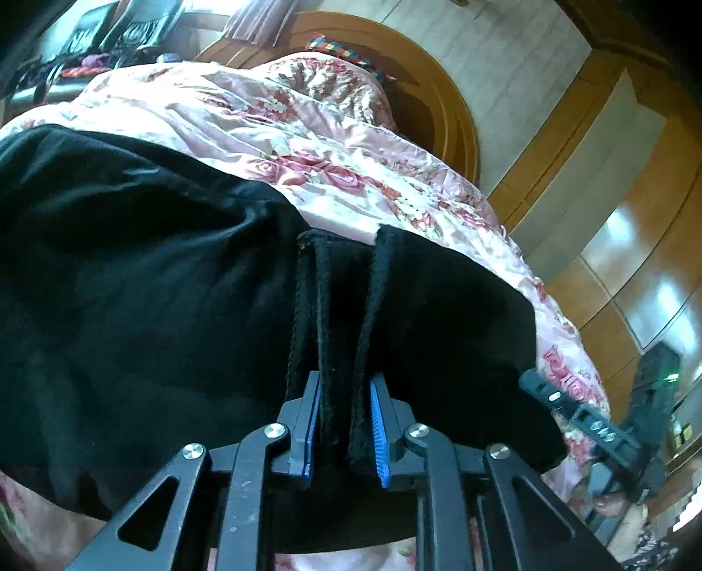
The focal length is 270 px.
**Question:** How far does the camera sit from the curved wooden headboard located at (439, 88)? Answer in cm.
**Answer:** 128.1 cm.

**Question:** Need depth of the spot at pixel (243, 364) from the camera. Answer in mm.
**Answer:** 120 mm.

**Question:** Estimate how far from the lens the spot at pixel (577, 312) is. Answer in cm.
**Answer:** 106.1 cm.

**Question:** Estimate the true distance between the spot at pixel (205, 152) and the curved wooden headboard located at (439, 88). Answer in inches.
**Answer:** 71.6 in.

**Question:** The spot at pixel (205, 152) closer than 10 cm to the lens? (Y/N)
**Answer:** N.

